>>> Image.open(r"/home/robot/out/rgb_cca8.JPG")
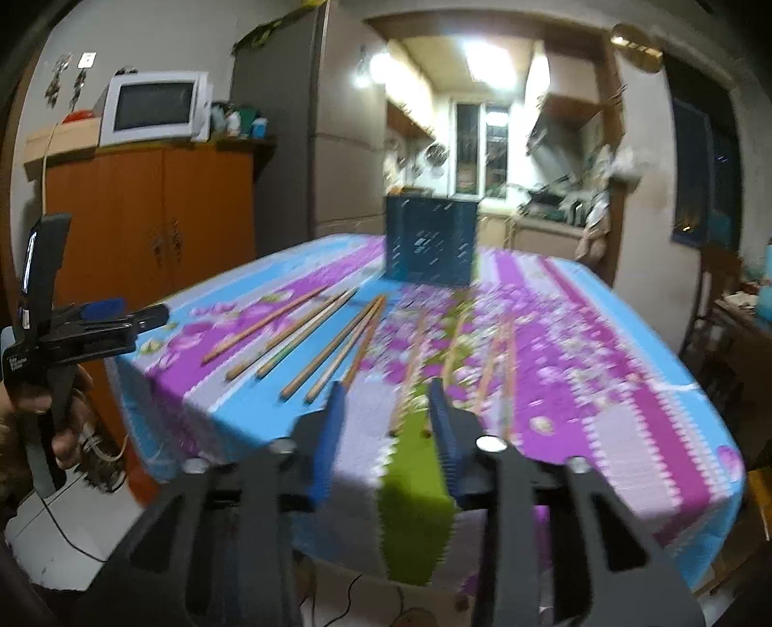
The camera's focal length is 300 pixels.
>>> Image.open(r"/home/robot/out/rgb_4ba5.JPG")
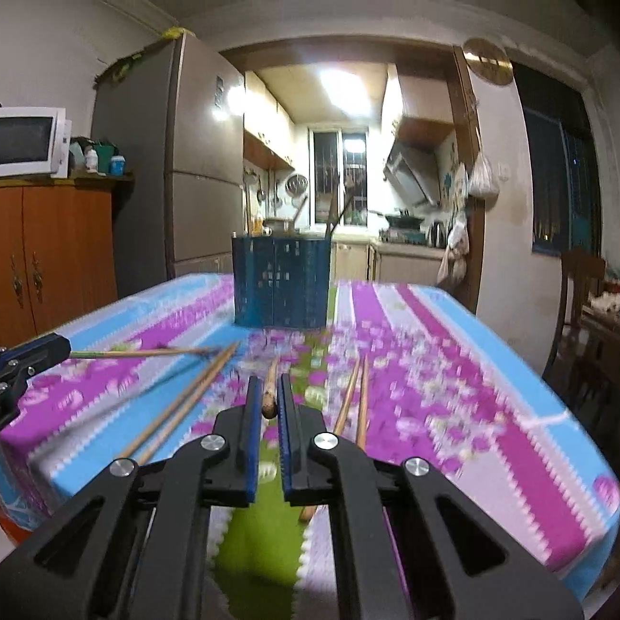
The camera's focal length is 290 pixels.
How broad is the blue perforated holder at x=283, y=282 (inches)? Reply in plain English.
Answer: The blue perforated holder at x=283, y=282 is roughly 5.6 inches across.
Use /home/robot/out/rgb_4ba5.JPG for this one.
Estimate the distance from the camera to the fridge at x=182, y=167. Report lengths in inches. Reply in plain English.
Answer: Along the camera's viewing axis, the fridge at x=182, y=167 is 38.7 inches out.
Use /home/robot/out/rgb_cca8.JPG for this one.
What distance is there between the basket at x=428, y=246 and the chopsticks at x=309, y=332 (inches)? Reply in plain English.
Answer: The segment joining the basket at x=428, y=246 and the chopsticks at x=309, y=332 has a length of 8.9 inches.
